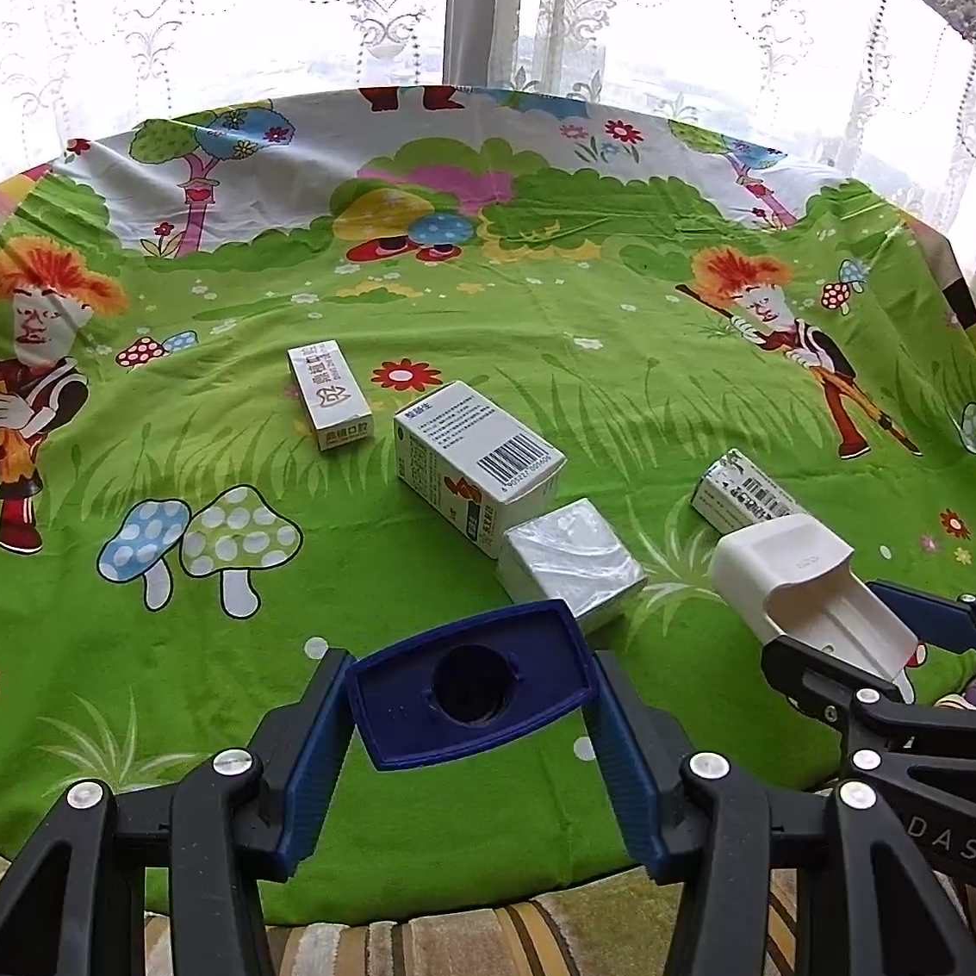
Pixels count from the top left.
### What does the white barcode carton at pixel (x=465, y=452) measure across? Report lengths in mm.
73 mm

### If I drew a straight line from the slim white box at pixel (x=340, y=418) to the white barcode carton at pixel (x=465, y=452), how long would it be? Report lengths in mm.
79 mm

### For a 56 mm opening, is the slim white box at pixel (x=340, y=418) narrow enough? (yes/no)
yes

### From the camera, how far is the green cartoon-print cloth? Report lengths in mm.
214 mm

